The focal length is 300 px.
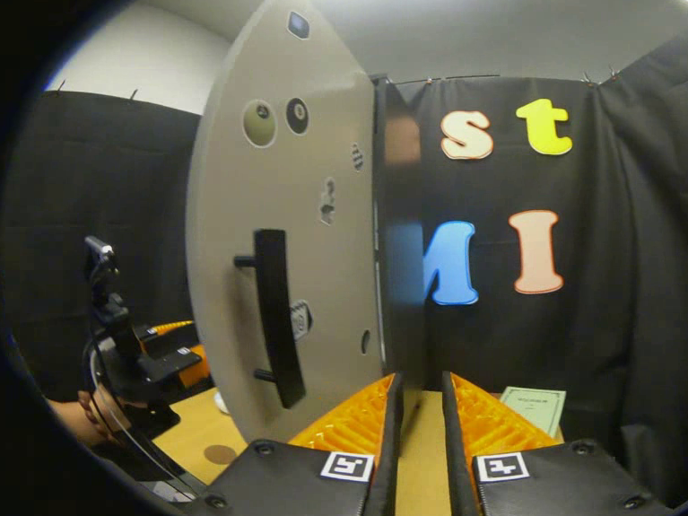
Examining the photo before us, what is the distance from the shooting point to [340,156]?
1.052ft

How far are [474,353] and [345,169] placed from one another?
76.7 centimetres

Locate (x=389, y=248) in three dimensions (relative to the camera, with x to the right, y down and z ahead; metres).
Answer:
(0.073, -0.018, 0.450)

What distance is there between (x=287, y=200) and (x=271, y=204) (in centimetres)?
2.3

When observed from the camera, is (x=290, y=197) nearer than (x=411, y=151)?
Yes

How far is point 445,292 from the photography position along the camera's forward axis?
823mm

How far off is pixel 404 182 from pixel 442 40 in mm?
958

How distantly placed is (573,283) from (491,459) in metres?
0.849

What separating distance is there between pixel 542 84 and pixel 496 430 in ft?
3.790

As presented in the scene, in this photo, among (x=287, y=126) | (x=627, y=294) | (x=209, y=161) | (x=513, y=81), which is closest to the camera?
(x=209, y=161)

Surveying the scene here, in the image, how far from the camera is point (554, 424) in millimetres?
358

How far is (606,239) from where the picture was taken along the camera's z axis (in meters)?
0.558

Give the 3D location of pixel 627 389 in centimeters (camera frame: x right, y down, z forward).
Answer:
(77.4, 46.1, 42.9)

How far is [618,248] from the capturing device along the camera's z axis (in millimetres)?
528

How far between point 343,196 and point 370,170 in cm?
11.6

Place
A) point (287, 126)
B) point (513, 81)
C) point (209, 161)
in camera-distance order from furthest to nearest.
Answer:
1. point (513, 81)
2. point (287, 126)
3. point (209, 161)

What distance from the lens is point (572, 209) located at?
0.631 metres

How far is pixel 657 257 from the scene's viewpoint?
39.4 centimetres

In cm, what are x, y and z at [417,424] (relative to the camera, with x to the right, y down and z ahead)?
(15.5, 48.4, 60.1)

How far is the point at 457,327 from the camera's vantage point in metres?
0.816

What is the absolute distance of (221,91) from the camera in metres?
0.145

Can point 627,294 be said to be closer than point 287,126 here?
No

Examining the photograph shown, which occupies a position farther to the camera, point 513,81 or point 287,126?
point 513,81
